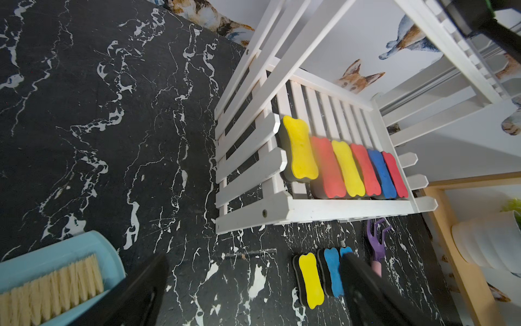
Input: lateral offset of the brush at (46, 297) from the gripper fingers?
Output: left: 0.193 m
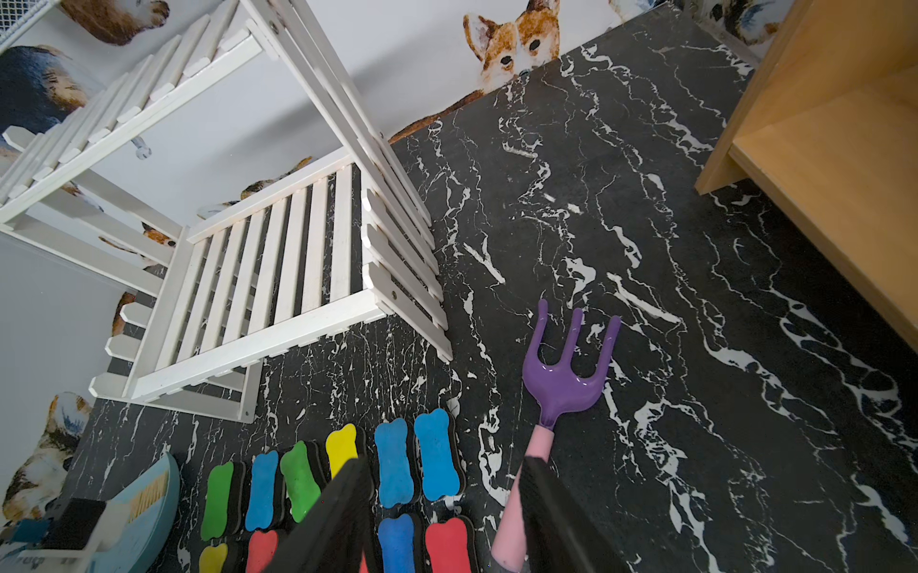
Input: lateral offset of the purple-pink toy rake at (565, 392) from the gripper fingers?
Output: right: 0.107 m
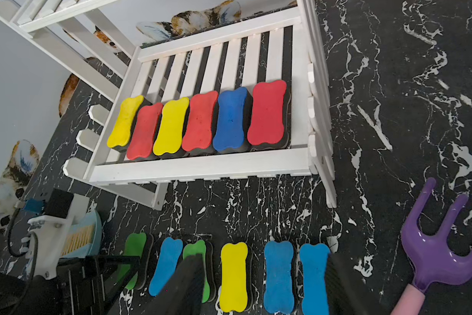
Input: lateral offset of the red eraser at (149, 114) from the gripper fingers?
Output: left: 0.148 m
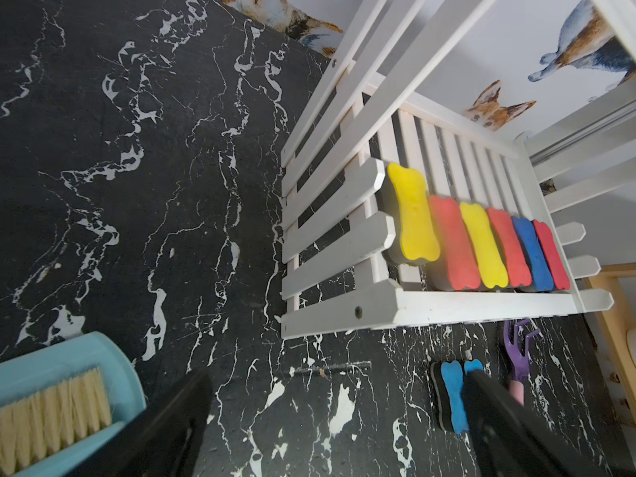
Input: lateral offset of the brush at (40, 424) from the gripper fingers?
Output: left: 0.186 m
